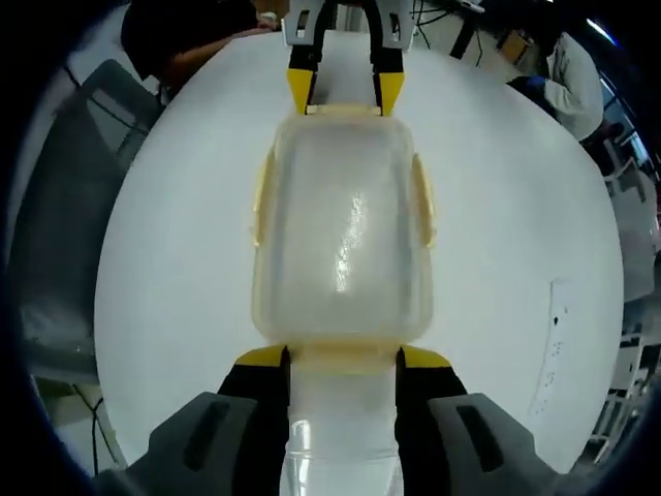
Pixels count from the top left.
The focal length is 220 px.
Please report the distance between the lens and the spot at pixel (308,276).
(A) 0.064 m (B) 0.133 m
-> (B) 0.133 m
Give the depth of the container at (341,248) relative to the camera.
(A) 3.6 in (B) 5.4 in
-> (B) 5.4 in
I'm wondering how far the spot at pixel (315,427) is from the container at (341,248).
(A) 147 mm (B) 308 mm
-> (A) 147 mm
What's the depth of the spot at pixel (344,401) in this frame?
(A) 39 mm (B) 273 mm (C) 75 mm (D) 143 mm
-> (D) 143 mm
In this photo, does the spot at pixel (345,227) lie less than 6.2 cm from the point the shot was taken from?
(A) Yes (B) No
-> (B) No
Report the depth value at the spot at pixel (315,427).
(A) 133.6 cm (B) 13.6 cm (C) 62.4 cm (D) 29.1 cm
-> (B) 13.6 cm
